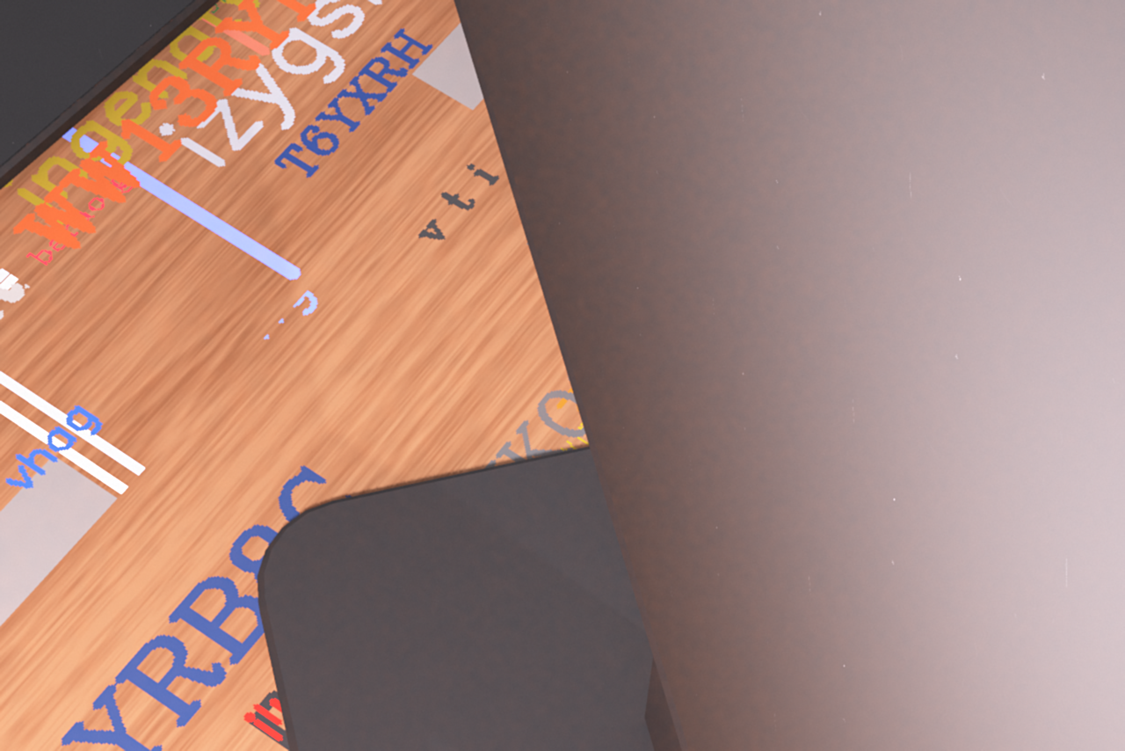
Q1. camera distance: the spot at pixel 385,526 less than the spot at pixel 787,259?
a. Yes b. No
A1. b

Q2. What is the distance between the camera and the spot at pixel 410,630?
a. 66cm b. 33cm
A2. a

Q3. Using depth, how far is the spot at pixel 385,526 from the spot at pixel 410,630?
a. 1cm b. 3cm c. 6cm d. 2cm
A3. b

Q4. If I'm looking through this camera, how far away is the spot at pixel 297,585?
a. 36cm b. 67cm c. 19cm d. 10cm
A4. b

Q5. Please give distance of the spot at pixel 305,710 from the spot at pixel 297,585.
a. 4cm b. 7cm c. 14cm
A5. a

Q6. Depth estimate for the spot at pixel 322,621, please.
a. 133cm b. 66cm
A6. b

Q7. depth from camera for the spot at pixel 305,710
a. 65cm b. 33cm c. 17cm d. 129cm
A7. a

